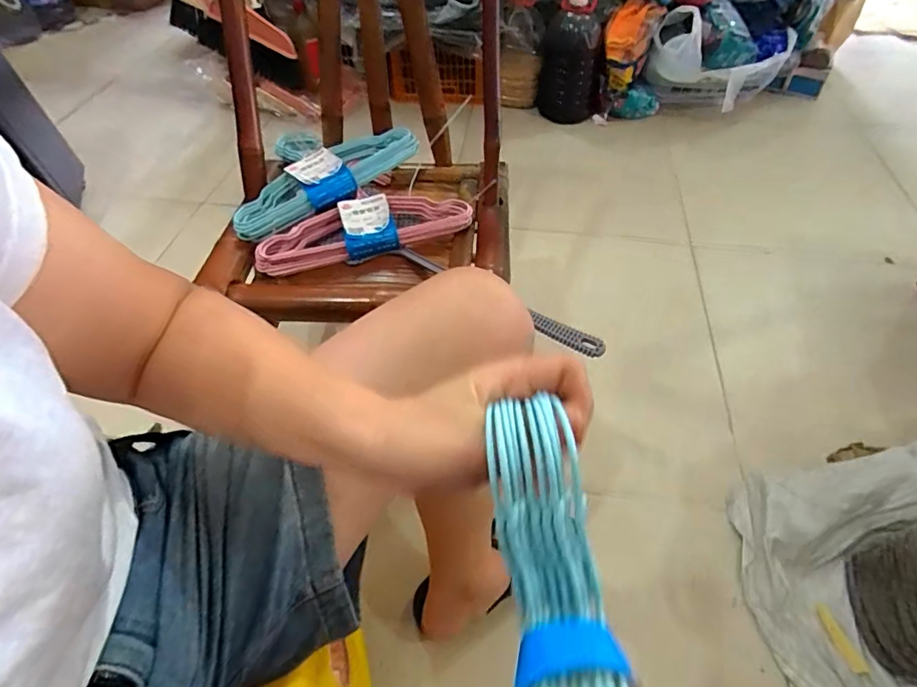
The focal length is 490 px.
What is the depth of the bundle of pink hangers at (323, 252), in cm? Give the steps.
Opposite edges: (255, 257), (472, 206)
Real size ≈ 31.1 cm
Size in the image = √((472 - 255)² + (257 - 206)²) = 223 px
Depth = focal length × real size / size in the image = 490 × 31.1 / 223 = 68.3 cm
